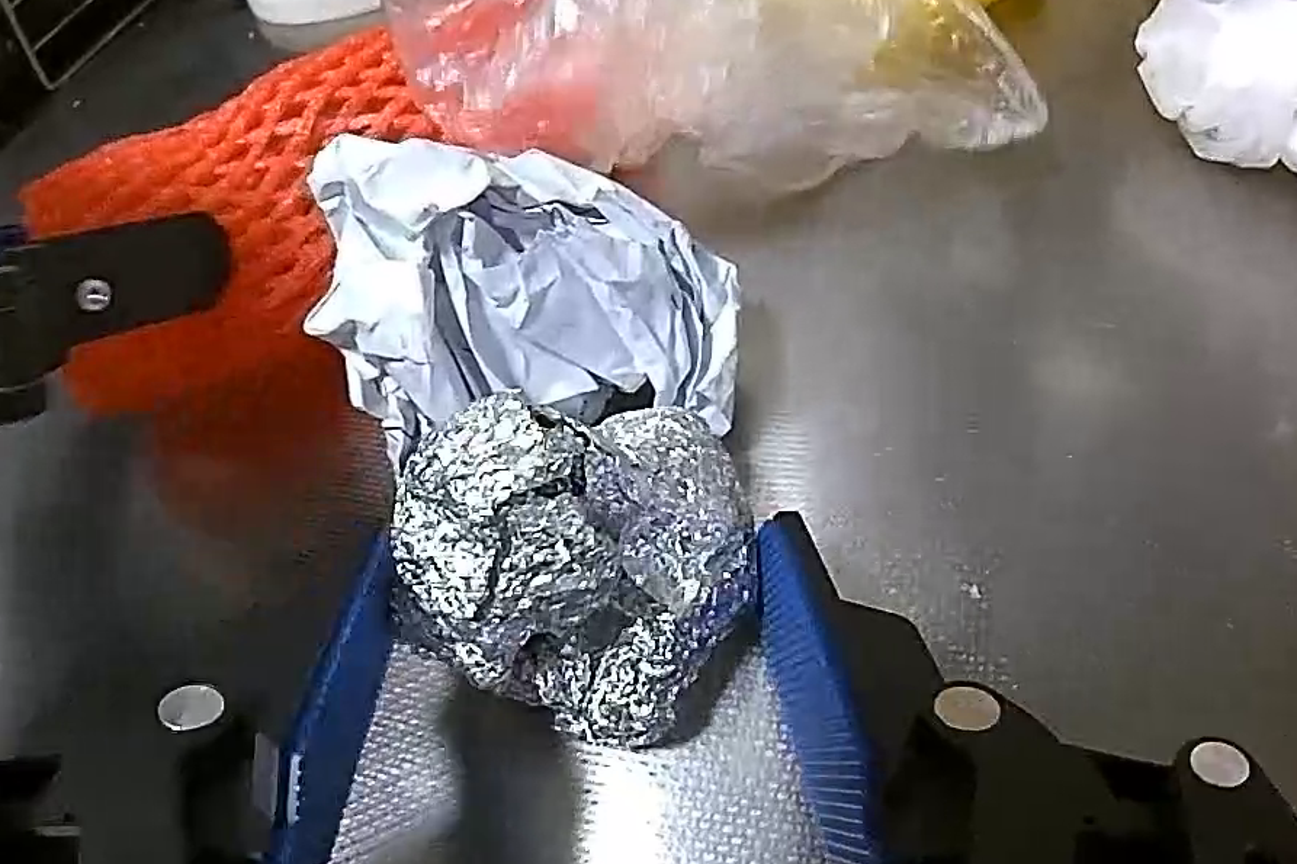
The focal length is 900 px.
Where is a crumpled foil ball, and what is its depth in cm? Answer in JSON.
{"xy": [574, 572], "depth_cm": 10.5}
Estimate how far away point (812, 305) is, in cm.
16.5
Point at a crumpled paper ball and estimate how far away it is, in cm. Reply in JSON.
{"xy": [530, 282], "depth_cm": 12.8}
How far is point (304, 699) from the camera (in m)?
0.078
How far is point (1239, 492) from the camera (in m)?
0.113
